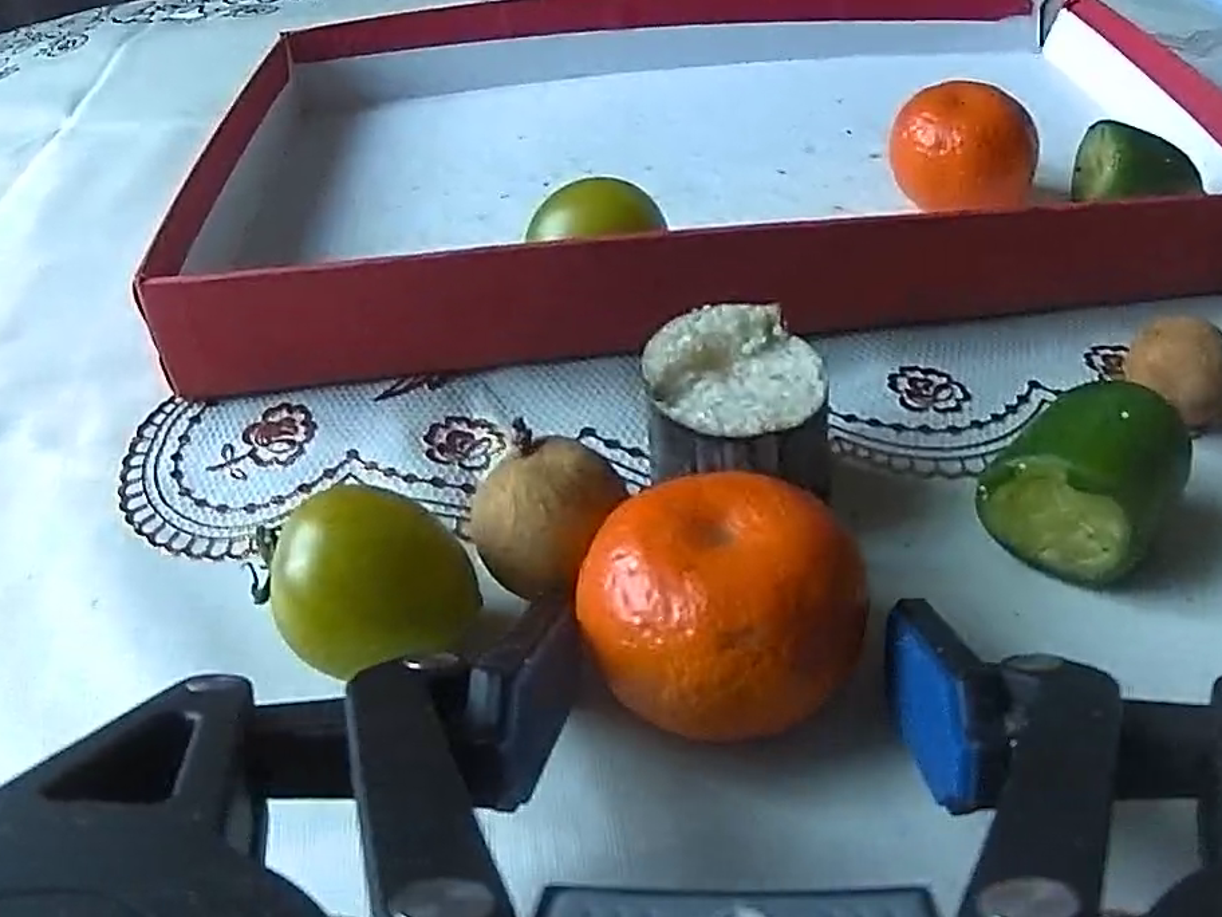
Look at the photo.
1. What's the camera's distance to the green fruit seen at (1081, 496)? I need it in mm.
Close to 168 mm.
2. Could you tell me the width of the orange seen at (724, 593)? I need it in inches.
Around 1.7 in, I'd say.
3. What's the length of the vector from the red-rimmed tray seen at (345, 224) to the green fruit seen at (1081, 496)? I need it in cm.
It comes to 22.2 cm.
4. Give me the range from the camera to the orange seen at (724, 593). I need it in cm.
The orange seen at (724, 593) sits about 14.1 cm away.
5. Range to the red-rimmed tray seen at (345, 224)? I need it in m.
0.283 m or so.
